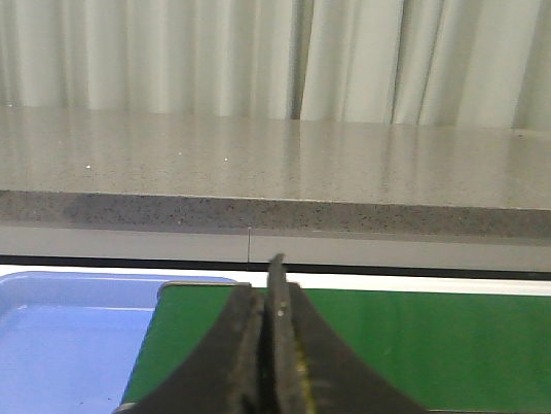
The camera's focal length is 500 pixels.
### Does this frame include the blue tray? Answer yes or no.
yes

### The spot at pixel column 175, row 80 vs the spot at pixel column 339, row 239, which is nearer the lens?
spot at pixel column 339, row 239

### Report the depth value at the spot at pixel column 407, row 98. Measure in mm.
1086

